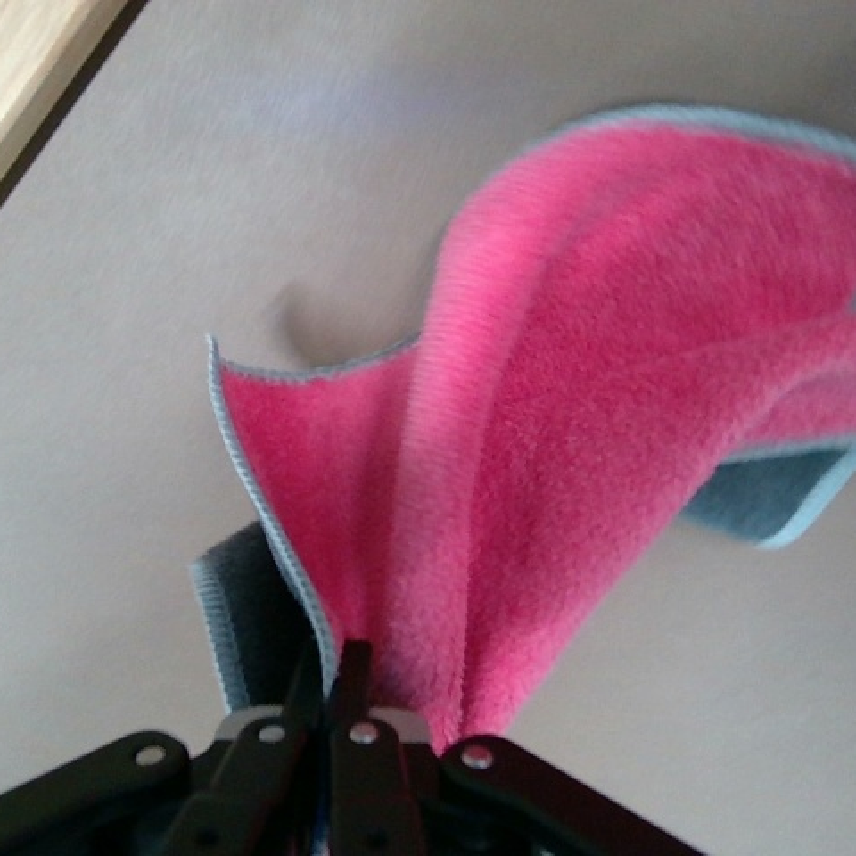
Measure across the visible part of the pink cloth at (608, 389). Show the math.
True size ≈ 9.0 cm
Edges: (476, 194), (684, 501)
Size in the image = √((684 − 476)² + (501 − 194)²) = 371 px
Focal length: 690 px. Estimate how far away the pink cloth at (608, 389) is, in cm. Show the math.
Distance = focal length × true size / size in the image = 690 × 9.0 / 371 = 16.7 cm
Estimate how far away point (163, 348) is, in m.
0.20
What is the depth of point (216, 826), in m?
0.09
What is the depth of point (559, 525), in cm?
16.6
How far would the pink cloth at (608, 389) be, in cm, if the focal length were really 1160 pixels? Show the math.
Distance = focal length × true size / size in the image = 1160 × 9.0 / 371 = 28.1 cm
